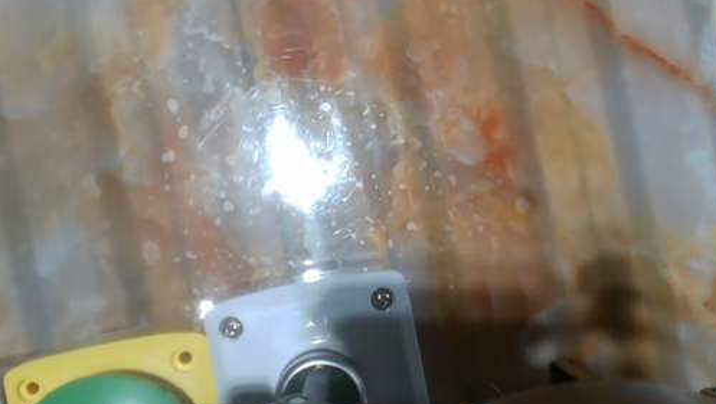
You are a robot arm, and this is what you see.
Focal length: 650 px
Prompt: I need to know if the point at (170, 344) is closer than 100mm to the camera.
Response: nope

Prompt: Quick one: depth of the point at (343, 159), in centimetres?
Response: That's 29.1cm.

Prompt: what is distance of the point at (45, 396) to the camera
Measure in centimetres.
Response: The camera is 19.7cm from the point at (45, 396).

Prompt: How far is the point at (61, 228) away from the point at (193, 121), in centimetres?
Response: Best guess: 7.5cm.

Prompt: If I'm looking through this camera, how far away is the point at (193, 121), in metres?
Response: The point at (193, 121) sits about 0.288m away.

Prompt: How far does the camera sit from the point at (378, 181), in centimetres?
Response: Roughly 29.2cm.

